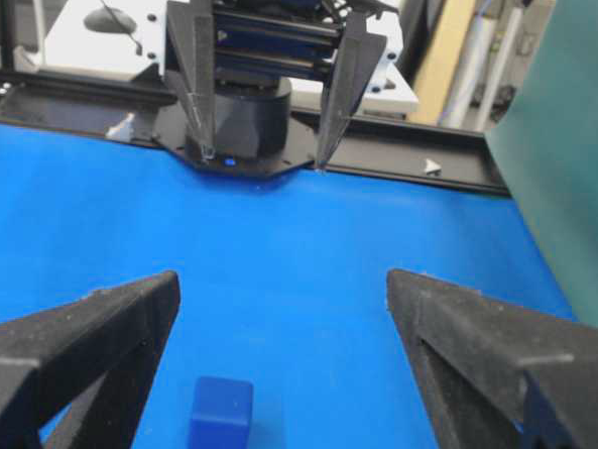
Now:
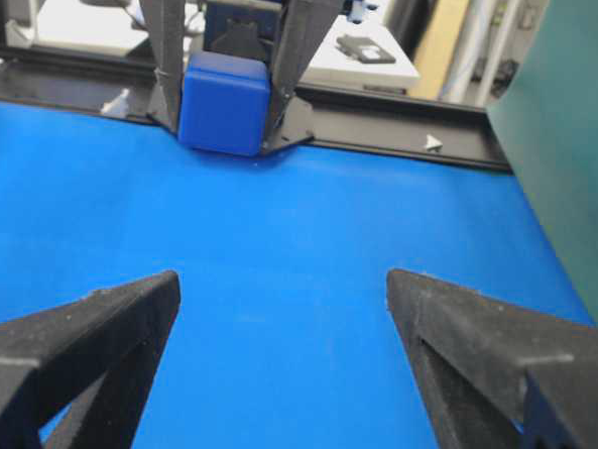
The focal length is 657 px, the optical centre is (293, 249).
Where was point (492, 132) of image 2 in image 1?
[491, 157]
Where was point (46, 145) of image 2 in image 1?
[53, 168]
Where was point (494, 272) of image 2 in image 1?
[493, 294]
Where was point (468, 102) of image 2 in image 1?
[467, 127]
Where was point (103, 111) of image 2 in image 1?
[108, 135]
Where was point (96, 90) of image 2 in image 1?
[101, 114]
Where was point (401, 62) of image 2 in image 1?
[401, 87]
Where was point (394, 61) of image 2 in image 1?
[394, 86]
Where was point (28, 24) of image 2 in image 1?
[36, 50]
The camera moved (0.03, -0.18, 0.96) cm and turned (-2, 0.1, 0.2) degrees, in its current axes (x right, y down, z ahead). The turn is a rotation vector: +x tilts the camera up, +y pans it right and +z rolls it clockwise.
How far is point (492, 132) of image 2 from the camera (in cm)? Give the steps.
In image 1: (491, 157)
Lens distortion: small
With the camera's turn undone = (491, 157) rotated by (2, -0.1, -0.2) degrees = (490, 133)
Shift in x = 490 - 492 = -2 px, too small to triangulate
Depth ≈ 90.3 cm
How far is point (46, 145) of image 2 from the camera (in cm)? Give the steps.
In image 1: (53, 168)
Lens distortion: small
With the camera's turn undone = (53, 168) rotated by (2, -0.1, -0.2) degrees = (50, 145)
Shift in x = 50 - 46 = 4 px, too small to triangulate
Depth ≈ 67.3 cm
